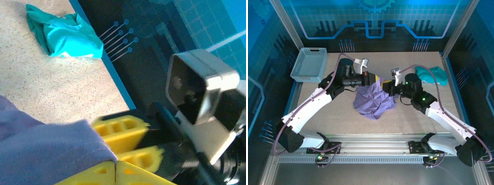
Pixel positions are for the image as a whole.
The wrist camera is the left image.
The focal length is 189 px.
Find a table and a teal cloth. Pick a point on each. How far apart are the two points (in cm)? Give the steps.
Table: pixel (2, 69), depth ≈ 40.8 cm
Teal cloth: pixel (64, 35), depth ≈ 50.7 cm
Difference in the image plane ≈ 15.7 cm
Depth difference = 50.7 − 40.8 = 9.9 cm
Distance = √(difference in the image plane² + depth difference²) = √(15.7² + 9.9²) = 18.6 cm
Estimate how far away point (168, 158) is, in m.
0.13
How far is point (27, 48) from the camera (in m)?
0.48
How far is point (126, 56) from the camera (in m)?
0.72
